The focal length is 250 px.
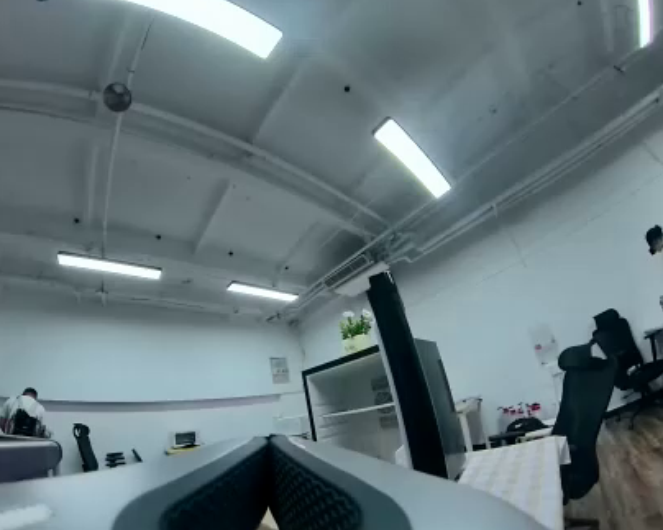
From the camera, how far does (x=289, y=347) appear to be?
5.064 m

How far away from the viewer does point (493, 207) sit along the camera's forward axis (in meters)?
3.053

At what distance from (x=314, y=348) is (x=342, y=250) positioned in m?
2.179

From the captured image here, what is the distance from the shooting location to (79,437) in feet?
4.337

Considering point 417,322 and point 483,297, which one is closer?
point 483,297

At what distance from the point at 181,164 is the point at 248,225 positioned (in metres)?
1.297

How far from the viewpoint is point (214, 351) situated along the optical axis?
376.4cm

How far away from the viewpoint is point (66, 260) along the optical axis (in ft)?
5.575

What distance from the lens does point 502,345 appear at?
2984 mm

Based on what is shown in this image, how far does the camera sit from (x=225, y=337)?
408.1 centimetres

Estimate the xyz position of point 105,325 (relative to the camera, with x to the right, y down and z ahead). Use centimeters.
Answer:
(-332.4, 76.6, 264.3)

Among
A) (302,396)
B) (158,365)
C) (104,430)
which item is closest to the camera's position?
(104,430)

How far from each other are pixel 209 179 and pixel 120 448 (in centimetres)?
377.1

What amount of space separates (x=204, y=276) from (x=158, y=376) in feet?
5.753

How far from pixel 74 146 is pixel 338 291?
399.7 centimetres

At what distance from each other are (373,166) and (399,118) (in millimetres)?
647

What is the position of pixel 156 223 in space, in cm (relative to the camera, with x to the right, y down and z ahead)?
(-213.2, -61.1, 264.8)

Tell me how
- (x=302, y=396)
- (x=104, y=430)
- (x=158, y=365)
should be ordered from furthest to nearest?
(x=302, y=396) > (x=158, y=365) > (x=104, y=430)

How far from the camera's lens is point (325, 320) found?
501.6 cm

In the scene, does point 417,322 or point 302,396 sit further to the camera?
point 302,396

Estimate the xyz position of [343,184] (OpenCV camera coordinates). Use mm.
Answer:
(174, -1035, 3269)

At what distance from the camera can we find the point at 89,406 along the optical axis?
1.956 meters

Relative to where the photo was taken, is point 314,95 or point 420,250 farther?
point 420,250
